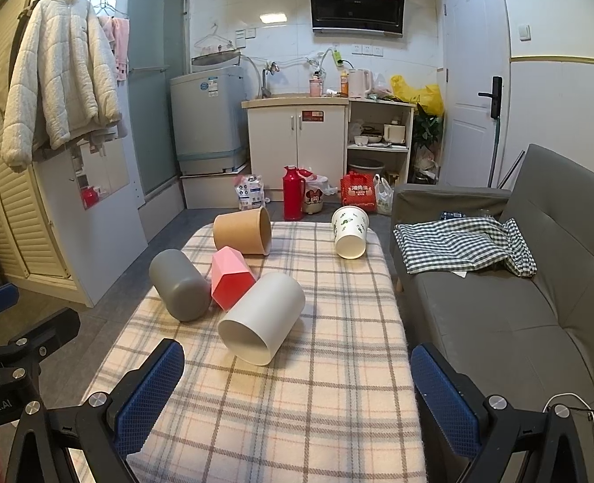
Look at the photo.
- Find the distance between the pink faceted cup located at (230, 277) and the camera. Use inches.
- 13.7 inches.
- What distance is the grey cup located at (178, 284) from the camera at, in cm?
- 32.8 centimetres.
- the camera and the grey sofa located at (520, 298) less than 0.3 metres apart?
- No.
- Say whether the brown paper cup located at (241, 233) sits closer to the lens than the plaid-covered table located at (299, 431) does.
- No.
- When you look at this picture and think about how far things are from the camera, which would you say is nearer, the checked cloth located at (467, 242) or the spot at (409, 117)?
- The checked cloth located at (467, 242).
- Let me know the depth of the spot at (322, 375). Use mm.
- 279 millimetres.
